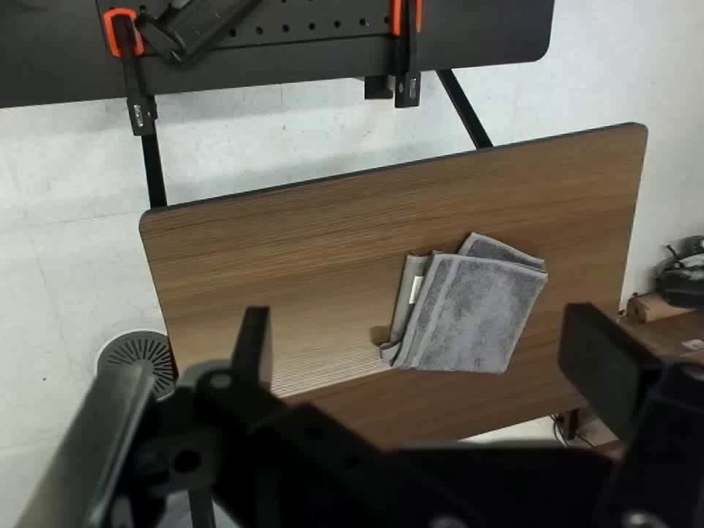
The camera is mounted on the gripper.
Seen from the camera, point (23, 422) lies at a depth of one hundred thirty-five centimetres.
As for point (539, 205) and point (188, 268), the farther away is point (539, 205).
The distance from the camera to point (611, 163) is seventy-three centimetres.
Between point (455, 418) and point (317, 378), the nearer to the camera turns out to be point (317, 378).
